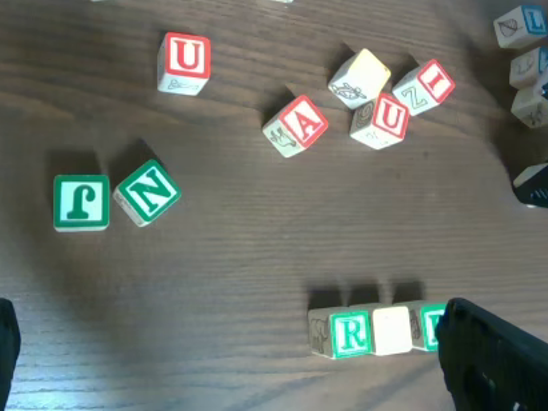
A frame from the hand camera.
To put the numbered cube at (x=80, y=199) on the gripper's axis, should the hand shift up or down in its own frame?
down
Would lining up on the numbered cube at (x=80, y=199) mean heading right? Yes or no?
no
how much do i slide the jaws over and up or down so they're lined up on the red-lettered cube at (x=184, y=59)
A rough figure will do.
left 26 millimeters, then up 13 millimeters
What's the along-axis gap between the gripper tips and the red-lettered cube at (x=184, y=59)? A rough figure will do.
about 217 millimeters
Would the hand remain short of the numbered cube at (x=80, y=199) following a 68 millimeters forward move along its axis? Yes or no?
yes
